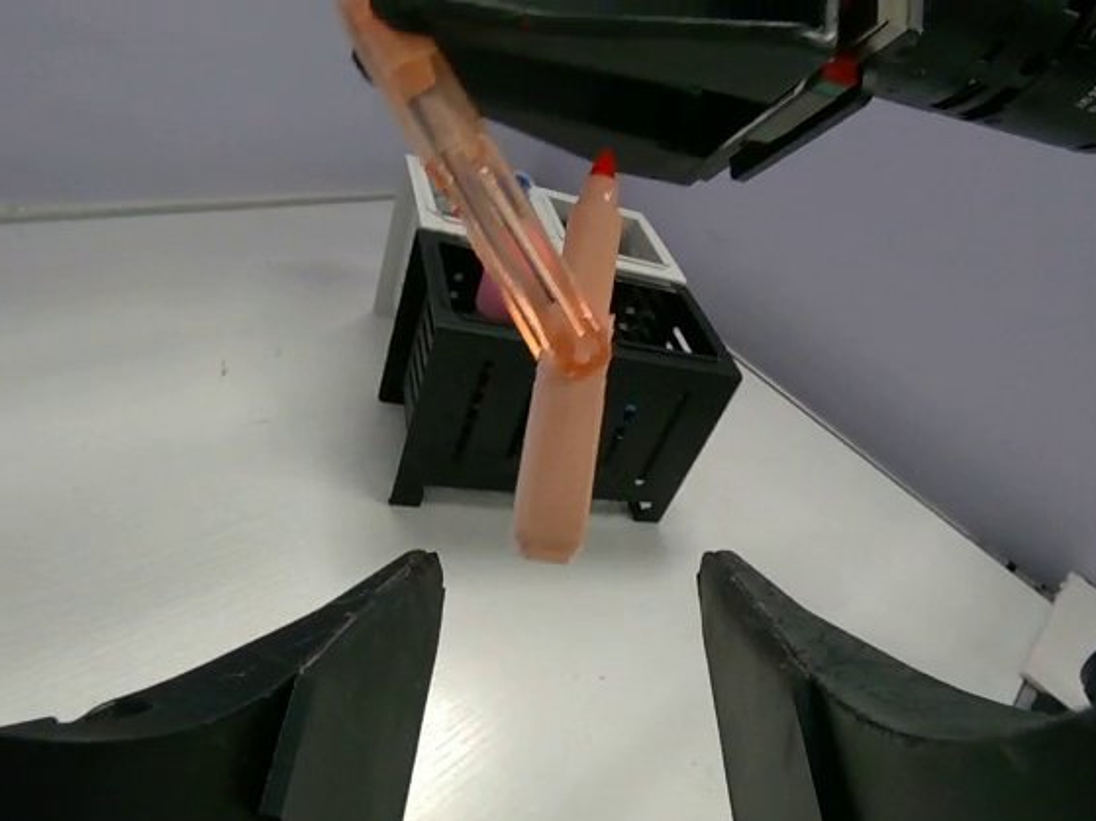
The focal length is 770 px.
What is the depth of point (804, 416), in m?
0.740
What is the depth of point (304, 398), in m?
0.504
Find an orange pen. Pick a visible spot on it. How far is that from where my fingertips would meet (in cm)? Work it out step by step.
Where the fingertips would meet: at (567, 565), depth ≈ 14.9 cm
Orange pen: at (406, 63), depth ≈ 13.3 cm
Ahead = object depth − fingertip depth = 13.3 − 14.9 = -1.6 cm
Right of the fingertips ≈ -2.7 cm
Down from the fingertips ≈ -8.9 cm
Total distance = √(ahead² + right² + down²) = √((-1.6)² + (-2.7)² + (-8.9)²) = 9.4 cm
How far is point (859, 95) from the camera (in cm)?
15.4
